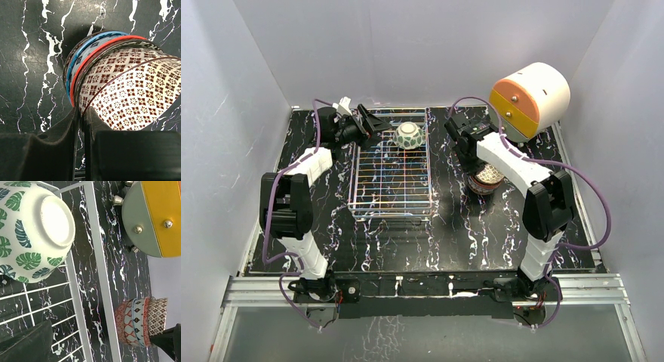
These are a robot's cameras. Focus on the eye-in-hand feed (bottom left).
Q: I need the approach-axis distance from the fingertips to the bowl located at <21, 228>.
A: 9.8 centimetres.
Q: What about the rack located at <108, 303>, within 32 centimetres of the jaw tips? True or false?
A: True.
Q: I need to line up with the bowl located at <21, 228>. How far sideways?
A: Left by 8.8 centimetres.
